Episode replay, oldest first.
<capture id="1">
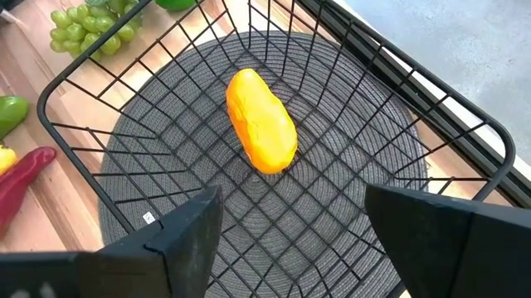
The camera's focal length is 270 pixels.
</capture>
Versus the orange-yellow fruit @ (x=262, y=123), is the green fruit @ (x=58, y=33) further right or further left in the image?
Left

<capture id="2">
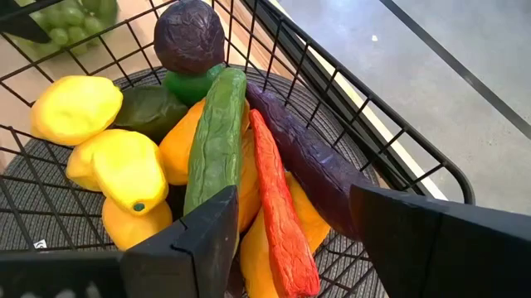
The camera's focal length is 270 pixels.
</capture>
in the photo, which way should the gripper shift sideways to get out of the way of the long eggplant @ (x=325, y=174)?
Left

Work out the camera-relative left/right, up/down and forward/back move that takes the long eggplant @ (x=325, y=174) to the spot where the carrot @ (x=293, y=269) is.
26 millimeters left, 53 millimeters down, 39 millimeters back

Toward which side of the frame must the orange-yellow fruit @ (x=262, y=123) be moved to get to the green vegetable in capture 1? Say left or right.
Left

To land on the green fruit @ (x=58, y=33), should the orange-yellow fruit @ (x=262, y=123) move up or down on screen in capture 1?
Up

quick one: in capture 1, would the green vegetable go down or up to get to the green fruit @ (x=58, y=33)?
Up

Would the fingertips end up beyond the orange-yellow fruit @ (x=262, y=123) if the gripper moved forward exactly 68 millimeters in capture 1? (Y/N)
N

